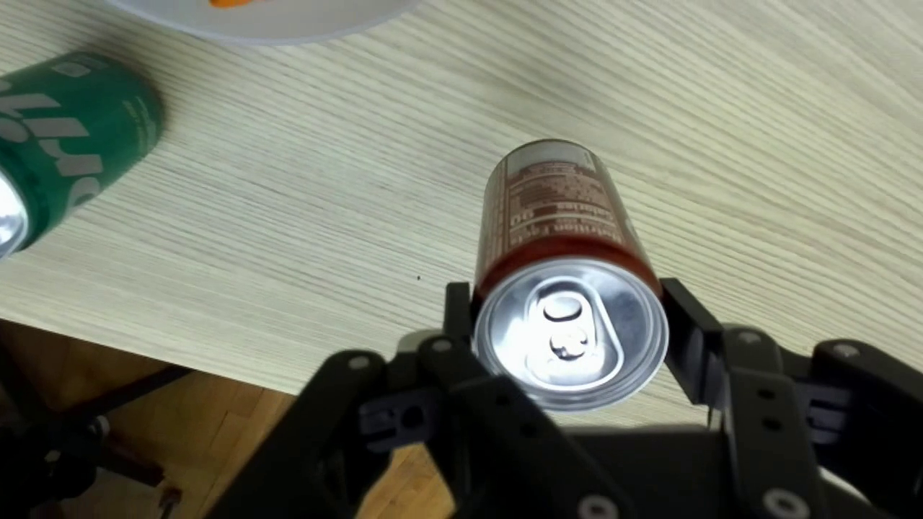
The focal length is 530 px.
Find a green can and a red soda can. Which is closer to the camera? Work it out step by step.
Green can: at (81, 110), depth ≈ 21.3 cm
Red soda can: at (572, 332), depth ≈ 14.4 cm
Depths: 14.4 < 21.3
Closer to the camera: red soda can
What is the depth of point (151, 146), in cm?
26.3
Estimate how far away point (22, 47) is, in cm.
25.2
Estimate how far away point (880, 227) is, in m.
0.327
